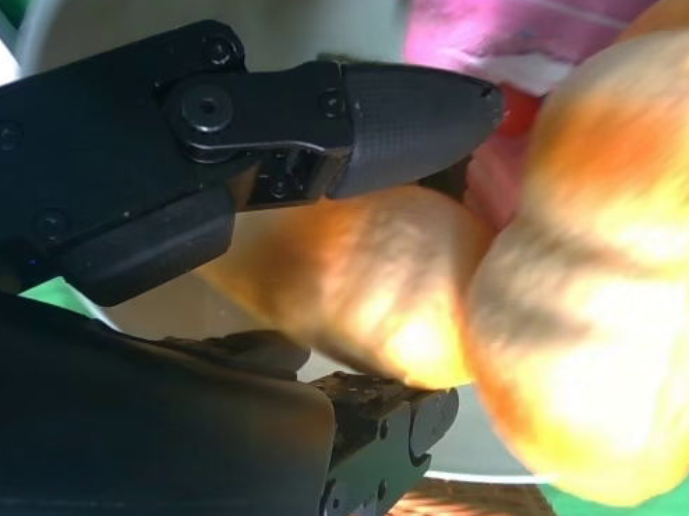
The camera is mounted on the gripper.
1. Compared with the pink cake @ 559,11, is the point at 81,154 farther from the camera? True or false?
False.
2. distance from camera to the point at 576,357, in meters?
Its depth is about 0.097 meters.
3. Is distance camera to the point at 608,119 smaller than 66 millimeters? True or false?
False.
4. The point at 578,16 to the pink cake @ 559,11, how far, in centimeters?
Roughly 0.6 centimeters in a straight line.
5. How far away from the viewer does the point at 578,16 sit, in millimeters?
It's about 161 millimeters away.
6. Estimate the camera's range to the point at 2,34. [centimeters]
20.2 centimeters from the camera.
